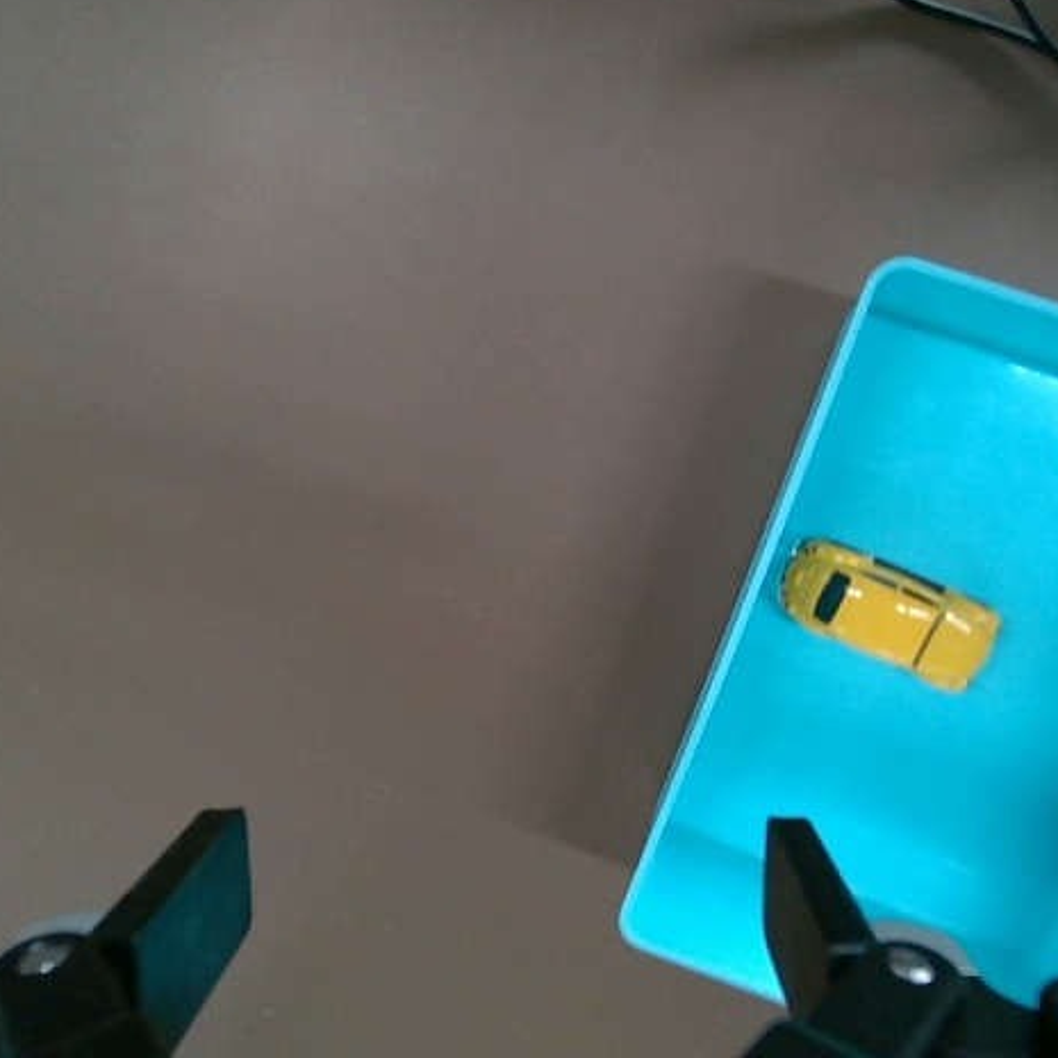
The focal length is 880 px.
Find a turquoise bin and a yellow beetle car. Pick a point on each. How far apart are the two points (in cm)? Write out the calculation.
Turquoise bin: at (1043, 831), depth ~ 46.1 cm
Yellow beetle car: at (890, 615), depth ~ 42.4 cm
Difference across the image ~ 15.2 cm
Depth difference = 46.1 - 42.4 = 3.7 cm
Straight-line distance = sqrt(difference across the image**2 + depth difference**2) = sqrt(15.2**2 + 3.7**2) = 15.6 cm
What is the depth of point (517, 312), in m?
0.461
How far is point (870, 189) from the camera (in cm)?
42.3
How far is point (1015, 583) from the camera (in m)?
0.444
